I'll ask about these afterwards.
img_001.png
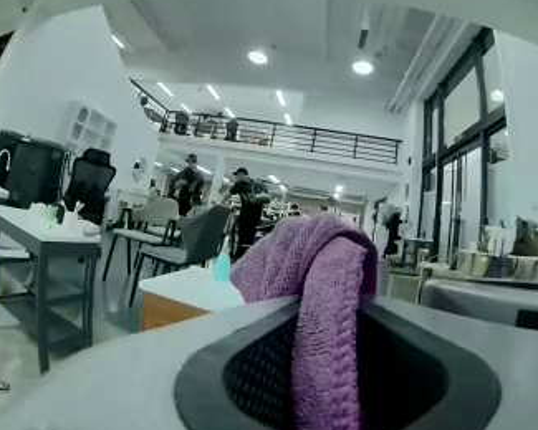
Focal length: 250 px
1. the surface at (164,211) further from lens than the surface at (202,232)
Yes
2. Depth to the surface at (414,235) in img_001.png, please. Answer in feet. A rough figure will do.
17 feet
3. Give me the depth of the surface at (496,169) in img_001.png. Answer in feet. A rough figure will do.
8 feet
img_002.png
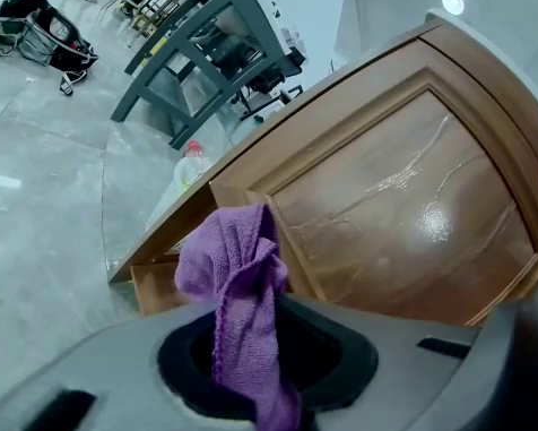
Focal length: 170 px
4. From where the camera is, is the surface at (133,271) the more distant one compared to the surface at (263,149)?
Yes
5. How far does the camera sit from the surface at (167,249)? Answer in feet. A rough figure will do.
1 foot
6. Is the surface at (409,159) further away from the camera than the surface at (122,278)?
No
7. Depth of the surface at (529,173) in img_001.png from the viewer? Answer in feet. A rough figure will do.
5 feet
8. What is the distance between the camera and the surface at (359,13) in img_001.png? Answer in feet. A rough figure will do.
12 feet
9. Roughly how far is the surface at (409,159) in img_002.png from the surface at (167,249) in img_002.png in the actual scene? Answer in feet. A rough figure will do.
1 foot
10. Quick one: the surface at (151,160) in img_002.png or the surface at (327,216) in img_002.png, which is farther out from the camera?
The surface at (151,160) in img_002.png
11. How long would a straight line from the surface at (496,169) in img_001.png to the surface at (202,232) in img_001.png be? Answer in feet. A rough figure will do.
12 feet
